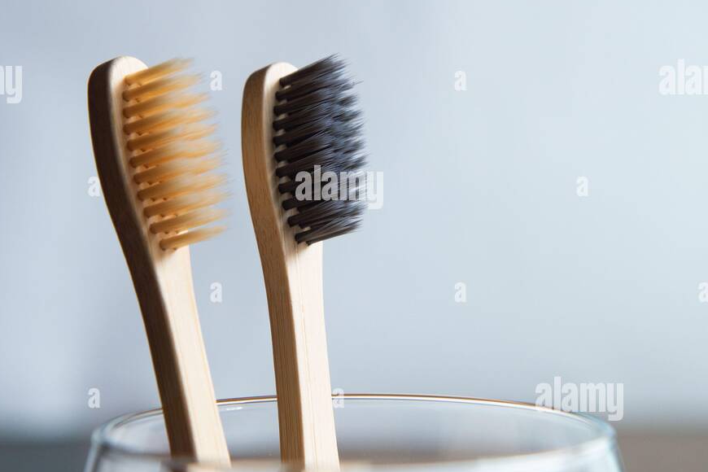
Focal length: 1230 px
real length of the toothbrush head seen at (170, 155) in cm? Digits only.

2.9

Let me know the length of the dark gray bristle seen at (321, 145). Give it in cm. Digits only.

3.0

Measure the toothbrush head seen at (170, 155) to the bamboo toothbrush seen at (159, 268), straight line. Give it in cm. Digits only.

1.8

